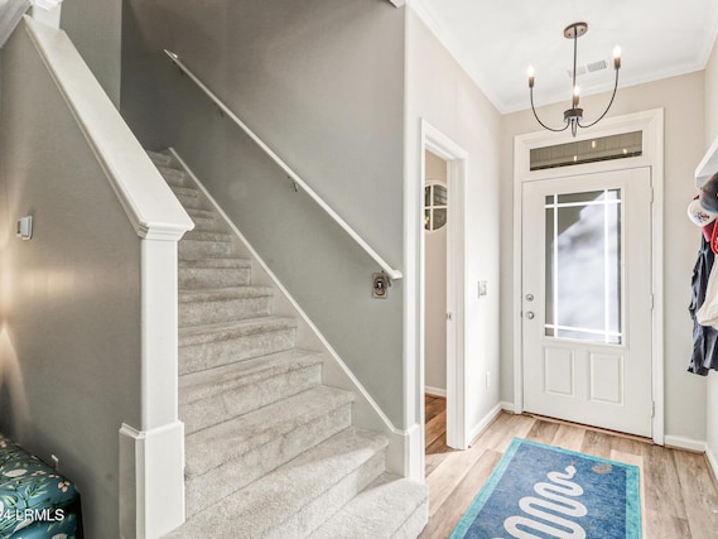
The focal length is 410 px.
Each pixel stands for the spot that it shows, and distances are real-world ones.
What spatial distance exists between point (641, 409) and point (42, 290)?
388 centimetres

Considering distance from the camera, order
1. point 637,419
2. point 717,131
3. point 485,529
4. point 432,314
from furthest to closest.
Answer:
point 432,314
point 637,419
point 717,131
point 485,529

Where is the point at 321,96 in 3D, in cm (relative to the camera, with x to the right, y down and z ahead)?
(-23, -105, 251)

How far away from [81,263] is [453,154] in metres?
2.23

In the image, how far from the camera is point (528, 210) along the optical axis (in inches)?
139

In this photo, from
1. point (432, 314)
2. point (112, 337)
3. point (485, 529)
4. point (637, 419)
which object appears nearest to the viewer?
point (112, 337)

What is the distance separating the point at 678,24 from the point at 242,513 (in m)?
3.46

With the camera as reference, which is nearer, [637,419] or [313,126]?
[313,126]

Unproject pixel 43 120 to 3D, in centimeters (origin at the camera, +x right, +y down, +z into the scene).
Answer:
(-149, -70, 198)

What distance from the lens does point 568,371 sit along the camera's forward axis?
334cm

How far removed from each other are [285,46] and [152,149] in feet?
6.33

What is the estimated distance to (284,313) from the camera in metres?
2.70

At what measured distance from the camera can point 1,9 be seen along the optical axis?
223 cm

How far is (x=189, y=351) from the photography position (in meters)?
2.07

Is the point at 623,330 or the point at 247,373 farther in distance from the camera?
the point at 623,330

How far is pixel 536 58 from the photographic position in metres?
2.82

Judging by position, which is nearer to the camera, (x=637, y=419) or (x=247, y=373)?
(x=247, y=373)

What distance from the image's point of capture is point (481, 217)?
323cm

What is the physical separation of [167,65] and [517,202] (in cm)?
332

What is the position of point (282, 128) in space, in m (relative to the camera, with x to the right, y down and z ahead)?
(-0.51, -0.93, 2.72)

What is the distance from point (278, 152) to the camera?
8.97ft

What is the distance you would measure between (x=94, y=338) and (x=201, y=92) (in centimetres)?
246

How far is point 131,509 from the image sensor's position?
1.40 metres
